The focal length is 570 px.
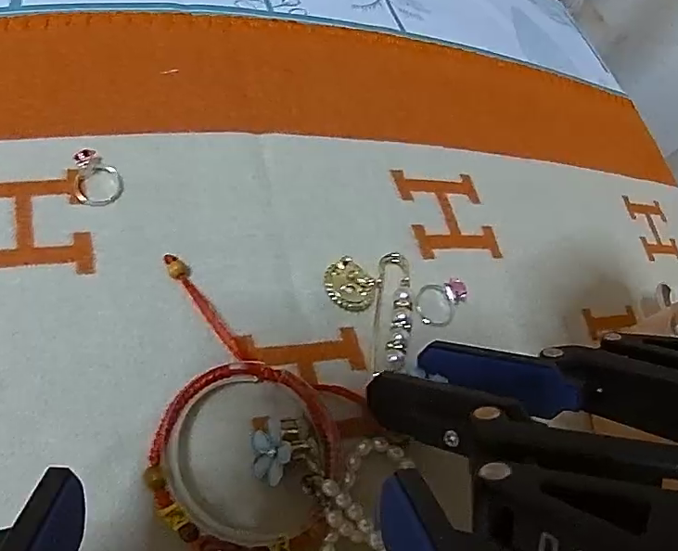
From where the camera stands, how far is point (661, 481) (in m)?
0.11

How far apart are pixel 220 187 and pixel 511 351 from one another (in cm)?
13.7

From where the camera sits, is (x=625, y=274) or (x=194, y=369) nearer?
(x=194, y=369)

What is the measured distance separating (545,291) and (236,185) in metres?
0.15

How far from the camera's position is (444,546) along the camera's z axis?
0.09 meters

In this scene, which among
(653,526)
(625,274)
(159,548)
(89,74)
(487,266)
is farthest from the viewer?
(625,274)

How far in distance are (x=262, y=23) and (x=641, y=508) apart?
0.26 meters

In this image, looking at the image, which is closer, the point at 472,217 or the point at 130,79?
the point at 130,79

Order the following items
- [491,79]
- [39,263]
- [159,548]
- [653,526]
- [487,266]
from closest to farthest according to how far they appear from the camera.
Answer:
[653,526] → [159,548] → [39,263] → [487,266] → [491,79]

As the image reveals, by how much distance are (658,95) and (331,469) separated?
1.841ft

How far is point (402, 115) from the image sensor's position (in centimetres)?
27.3

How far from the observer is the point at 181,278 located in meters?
0.19

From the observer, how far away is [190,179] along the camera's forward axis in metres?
0.21

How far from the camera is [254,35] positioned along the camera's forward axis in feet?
0.85

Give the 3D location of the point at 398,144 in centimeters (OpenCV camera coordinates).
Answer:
(2.9, -6.1, 26.1)

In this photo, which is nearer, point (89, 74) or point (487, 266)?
point (89, 74)

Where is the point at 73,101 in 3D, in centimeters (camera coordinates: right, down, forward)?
(-10.3, -7.3, 20.4)

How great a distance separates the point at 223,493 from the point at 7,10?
23.4cm

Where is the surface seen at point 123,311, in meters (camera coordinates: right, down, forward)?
(-0.070, 0.011, 0.176)

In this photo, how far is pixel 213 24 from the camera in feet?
0.83

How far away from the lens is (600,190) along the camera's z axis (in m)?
0.32

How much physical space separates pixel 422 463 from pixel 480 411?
5.8cm

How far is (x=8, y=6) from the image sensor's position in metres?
0.22
